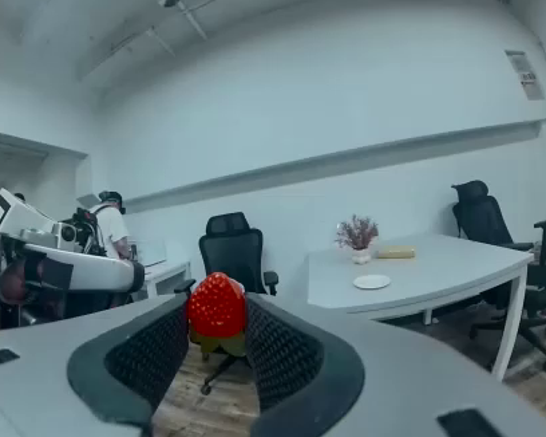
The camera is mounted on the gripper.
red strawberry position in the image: <214, 308>
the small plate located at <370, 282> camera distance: 87 cm
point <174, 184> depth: 170 cm
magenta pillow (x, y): No magenta pillow visible
